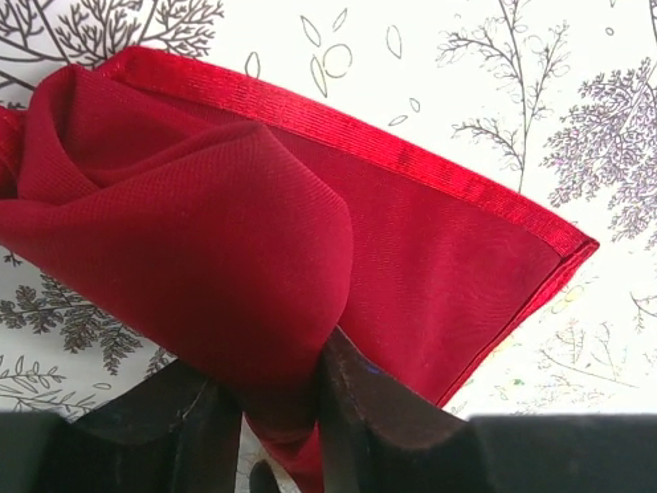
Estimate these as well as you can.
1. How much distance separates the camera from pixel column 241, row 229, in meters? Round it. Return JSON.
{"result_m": 0.10}
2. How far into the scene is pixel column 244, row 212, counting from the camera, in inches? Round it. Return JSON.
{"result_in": 4}
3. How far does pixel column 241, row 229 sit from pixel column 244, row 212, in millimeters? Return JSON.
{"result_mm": 3}
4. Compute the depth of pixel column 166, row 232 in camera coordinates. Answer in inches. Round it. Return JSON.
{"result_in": 4}
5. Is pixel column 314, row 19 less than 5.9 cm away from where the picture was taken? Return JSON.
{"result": false}
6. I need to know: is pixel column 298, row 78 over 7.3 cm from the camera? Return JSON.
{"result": true}
